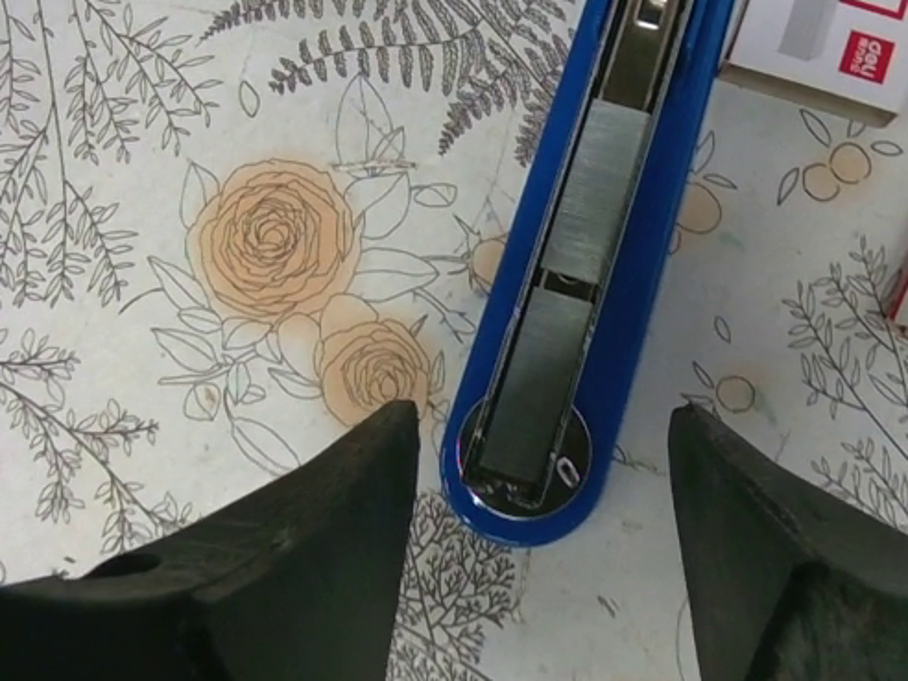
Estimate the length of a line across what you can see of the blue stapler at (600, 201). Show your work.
Real size ≈ 3.3 cm
Edge pixels: (527, 181), (675, 222)
Size in pixels = √((675 - 527)² + (222 - 181)²) = 154 px
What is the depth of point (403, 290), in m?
0.18
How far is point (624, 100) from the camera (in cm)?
15.8
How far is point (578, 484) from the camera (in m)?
0.16
